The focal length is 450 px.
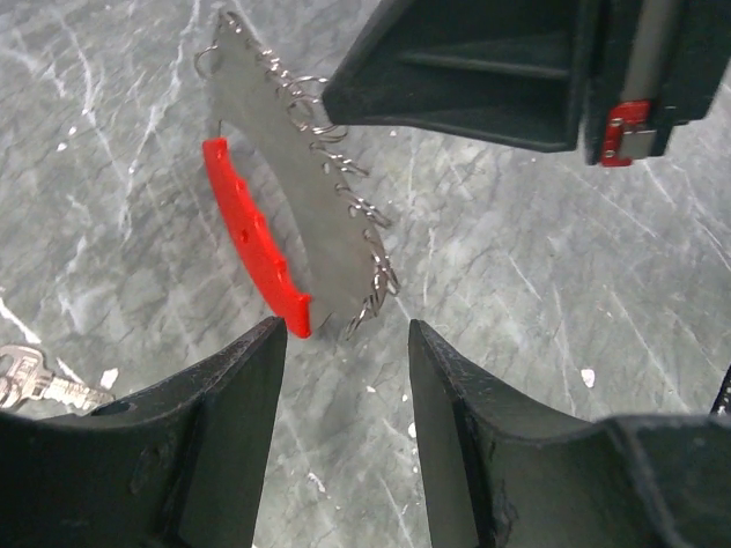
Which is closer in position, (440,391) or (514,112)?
(440,391)

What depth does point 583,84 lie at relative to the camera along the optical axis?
0.352 ft

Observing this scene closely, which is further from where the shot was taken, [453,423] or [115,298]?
[115,298]

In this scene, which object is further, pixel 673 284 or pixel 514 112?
pixel 673 284

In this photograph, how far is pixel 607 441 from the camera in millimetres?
33

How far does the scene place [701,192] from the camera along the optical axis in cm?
32.3

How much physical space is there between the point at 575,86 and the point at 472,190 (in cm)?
16.9

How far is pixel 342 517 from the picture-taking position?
19.9 cm

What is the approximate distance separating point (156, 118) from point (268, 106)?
10.6 cm

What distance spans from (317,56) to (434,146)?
0.306 ft

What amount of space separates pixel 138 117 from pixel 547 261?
0.808 ft

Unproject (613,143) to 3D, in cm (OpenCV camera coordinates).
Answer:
(6.1, -3.2, 11.0)

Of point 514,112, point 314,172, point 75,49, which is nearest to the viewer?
point 514,112

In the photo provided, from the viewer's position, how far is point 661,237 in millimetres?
299

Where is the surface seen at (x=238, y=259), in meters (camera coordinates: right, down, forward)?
(-0.064, -0.007, 0.228)

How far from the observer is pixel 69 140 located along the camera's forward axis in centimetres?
22.9

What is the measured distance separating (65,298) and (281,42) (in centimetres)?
19.4

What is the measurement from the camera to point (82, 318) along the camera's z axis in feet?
0.663

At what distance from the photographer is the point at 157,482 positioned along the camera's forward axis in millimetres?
61

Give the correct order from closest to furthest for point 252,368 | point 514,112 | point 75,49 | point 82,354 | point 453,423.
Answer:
1. point 453,423
2. point 252,368
3. point 514,112
4. point 82,354
5. point 75,49

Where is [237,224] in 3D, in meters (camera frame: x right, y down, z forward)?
(-0.063, -0.024, 0.222)

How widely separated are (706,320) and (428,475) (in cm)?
27.2

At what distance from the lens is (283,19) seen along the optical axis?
28.9 cm
